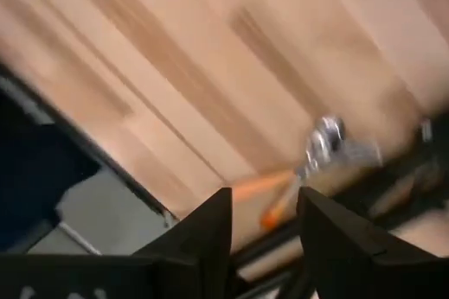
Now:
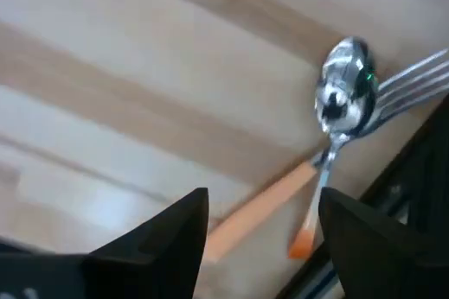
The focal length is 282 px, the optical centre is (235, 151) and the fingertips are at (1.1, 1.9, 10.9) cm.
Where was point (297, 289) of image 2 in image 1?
[256, 245]
